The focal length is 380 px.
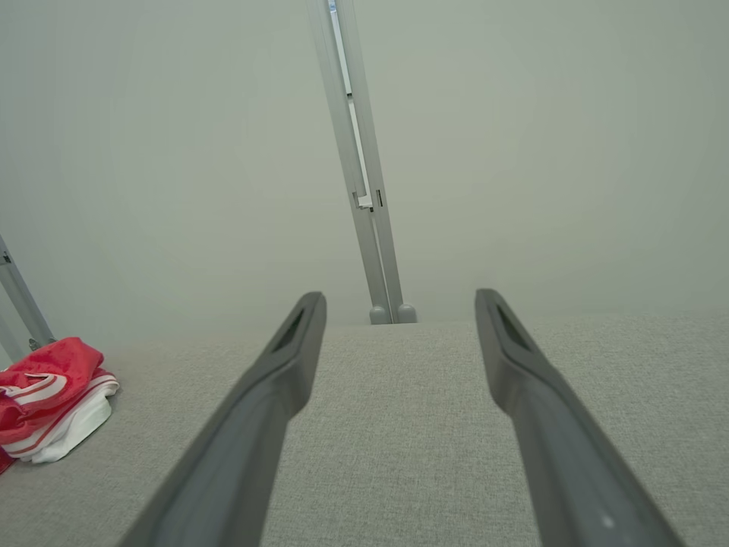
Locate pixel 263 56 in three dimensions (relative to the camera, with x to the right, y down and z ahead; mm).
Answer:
(-190, -412, 713)

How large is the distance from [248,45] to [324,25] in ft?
0.51

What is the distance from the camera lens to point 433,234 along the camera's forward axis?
762mm

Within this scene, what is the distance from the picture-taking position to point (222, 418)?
71 mm

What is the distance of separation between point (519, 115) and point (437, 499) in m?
0.62

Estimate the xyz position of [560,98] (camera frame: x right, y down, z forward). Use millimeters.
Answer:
(336, -301, 616)

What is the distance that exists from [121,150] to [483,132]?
78.5 centimetres

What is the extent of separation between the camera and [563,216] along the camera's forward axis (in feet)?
2.25

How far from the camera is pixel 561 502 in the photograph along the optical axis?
59 mm

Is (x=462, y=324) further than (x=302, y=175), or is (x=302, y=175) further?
(x=302, y=175)

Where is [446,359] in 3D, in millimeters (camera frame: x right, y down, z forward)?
(89, 93, 398)

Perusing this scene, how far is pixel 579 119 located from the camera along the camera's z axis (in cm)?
62.0

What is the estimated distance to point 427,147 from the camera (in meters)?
0.70

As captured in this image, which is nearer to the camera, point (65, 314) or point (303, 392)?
point (303, 392)

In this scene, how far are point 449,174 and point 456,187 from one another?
29 mm

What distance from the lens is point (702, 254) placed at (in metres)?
0.65

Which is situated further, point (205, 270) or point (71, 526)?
point (205, 270)

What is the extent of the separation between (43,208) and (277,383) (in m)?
1.21

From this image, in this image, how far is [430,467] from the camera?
0.27 m

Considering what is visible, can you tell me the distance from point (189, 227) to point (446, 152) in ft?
1.99

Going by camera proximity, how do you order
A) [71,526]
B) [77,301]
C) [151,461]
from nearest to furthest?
[71,526] < [151,461] < [77,301]

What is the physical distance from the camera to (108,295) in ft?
3.37

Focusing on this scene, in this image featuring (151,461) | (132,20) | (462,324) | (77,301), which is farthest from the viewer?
(77,301)
